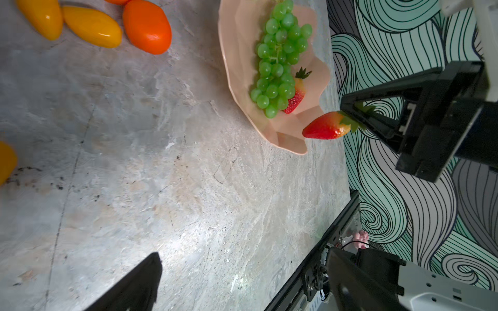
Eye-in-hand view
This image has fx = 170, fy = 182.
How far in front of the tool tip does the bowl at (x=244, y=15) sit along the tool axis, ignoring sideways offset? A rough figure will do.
~25 centimetres
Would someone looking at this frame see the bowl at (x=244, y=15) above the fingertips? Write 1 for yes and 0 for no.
1
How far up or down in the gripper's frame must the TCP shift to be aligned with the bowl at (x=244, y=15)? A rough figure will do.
up by 15 centimetres
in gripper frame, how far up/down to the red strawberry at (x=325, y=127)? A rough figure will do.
up by 2 centimetres
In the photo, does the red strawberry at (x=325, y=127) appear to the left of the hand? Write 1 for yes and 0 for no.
0
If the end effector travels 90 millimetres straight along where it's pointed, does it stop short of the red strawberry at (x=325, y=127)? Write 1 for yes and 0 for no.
1
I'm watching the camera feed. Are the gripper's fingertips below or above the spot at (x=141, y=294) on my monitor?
above
